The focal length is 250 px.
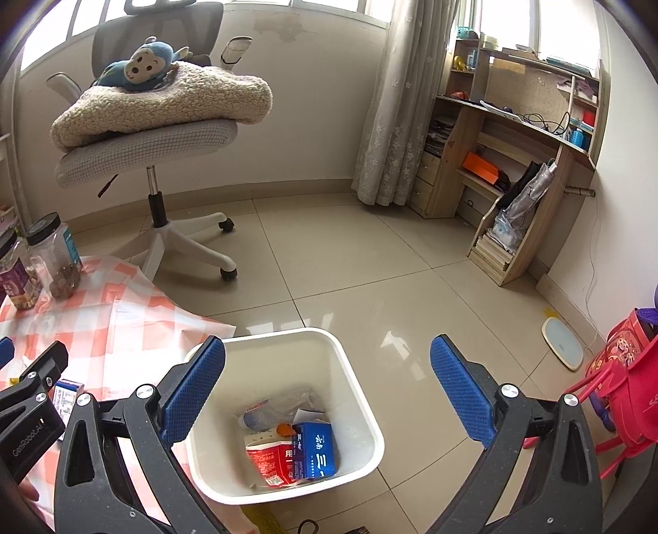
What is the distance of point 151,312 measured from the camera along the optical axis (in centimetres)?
34.4

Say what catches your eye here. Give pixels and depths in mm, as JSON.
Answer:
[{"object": "blue carton", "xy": [315, 450], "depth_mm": 350}, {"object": "red cup", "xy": [269, 458], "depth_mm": 330}]

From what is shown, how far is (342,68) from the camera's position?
1.021 m

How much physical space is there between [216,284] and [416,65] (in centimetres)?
127.5

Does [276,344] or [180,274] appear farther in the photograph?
[180,274]

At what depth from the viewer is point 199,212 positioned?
114.2 cm

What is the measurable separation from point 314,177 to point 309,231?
0.455 m

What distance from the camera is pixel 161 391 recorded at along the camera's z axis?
2.62 inches

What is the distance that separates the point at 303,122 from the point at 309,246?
0.685 metres

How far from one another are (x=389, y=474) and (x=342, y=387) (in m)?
0.300

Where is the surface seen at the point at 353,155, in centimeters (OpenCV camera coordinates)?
(14.5, -66.7, 138.3)

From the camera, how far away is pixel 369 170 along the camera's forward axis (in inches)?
47.35

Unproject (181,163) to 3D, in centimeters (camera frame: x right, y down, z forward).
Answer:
(-72.9, -52.0, 102.6)

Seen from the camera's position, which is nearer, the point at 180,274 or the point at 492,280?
the point at 180,274

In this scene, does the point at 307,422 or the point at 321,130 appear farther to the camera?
the point at 321,130

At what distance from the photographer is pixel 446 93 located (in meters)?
1.242

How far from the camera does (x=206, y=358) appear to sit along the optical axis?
0.302ft

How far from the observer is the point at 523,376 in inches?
23.77
